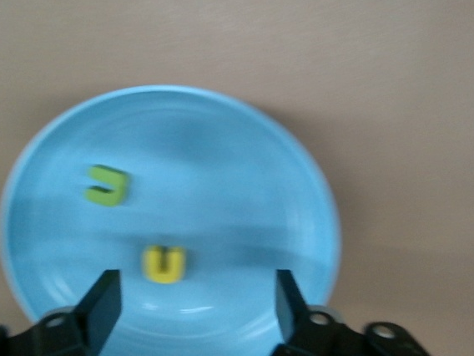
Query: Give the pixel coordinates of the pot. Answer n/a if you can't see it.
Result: n/a
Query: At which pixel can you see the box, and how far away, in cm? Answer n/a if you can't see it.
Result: n/a
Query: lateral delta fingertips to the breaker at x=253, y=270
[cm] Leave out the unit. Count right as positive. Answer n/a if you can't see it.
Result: n/a
Query: Any yellow arch letter in view? Reply YES or NO.
Result: YES
Query: To center the gripper on the blue plate at x=224, y=172, go left or right? Answer n/a if you can't see it.
Result: right
